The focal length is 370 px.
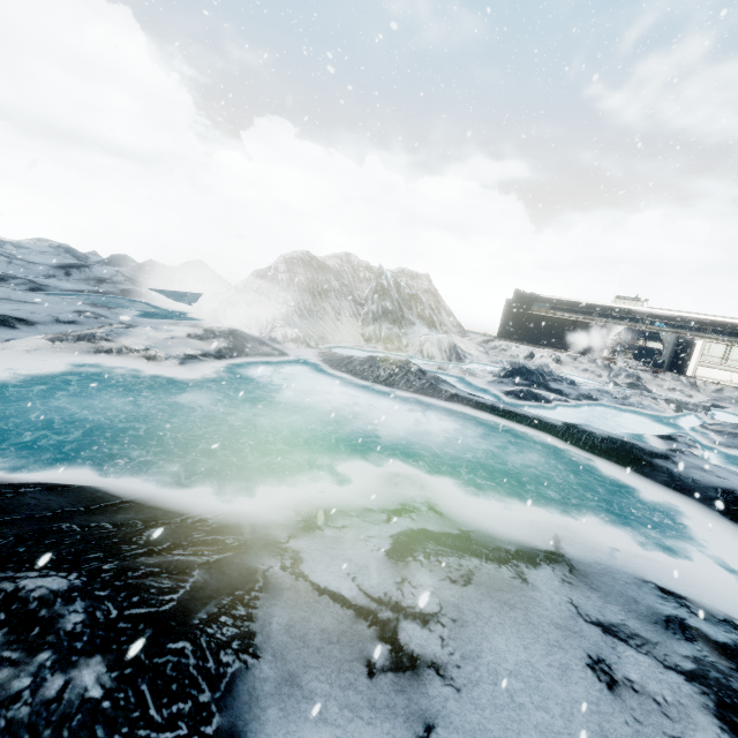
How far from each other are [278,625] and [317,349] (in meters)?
15.4

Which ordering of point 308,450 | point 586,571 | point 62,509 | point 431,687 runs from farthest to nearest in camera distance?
point 308,450 → point 586,571 → point 62,509 → point 431,687

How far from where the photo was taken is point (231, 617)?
10.4 ft

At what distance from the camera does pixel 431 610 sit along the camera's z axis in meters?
3.66

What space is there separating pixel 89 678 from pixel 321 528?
2838 mm

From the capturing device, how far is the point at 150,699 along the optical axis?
7.83ft

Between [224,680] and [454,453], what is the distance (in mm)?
7147

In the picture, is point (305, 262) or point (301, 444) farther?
point (305, 262)

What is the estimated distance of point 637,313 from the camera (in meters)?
30.1

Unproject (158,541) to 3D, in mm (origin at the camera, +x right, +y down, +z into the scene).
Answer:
(-2087, 1710, 3660)

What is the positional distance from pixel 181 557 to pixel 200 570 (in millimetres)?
217

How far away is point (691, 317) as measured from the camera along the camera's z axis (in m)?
28.3

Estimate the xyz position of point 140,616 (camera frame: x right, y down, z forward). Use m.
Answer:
(-1.68, 1.82, 2.71)

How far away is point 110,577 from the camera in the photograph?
288 centimetres

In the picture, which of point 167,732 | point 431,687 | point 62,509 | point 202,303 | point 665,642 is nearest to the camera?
point 167,732

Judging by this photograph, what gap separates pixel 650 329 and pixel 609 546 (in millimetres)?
28732

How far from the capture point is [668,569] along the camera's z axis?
5543 mm

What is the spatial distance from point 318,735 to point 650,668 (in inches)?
119

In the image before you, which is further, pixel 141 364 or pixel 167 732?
pixel 141 364

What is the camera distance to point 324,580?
389 cm

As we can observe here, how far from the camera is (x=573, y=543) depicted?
18.7ft

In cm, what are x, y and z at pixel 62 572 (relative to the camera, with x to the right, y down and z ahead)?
(-230, 153, 277)

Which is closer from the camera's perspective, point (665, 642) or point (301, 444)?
point (665, 642)
